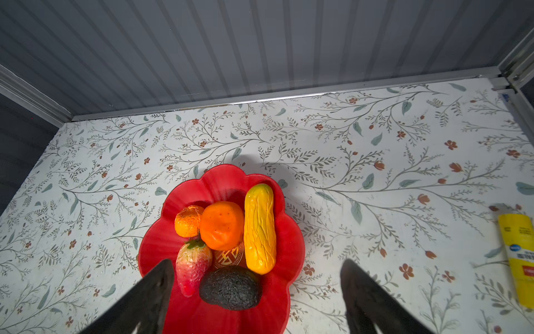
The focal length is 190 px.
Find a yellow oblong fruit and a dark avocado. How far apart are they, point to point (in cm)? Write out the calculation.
Yellow oblong fruit: at (260, 234), depth: about 26.6 cm
Dark avocado: at (230, 287), depth: about 24.7 cm
Difference across the image: about 7.0 cm
Depth difference = 26.6 - 24.7 = 1.9 cm
Distance = sqrt(difference across the image^2 + depth difference^2) = sqrt(7.0^2 + 1.9^2) = 7.3 cm
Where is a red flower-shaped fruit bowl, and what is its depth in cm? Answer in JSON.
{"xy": [225, 183], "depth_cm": 34.1}
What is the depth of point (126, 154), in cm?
47.8
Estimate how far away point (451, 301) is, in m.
0.230
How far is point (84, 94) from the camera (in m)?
0.564
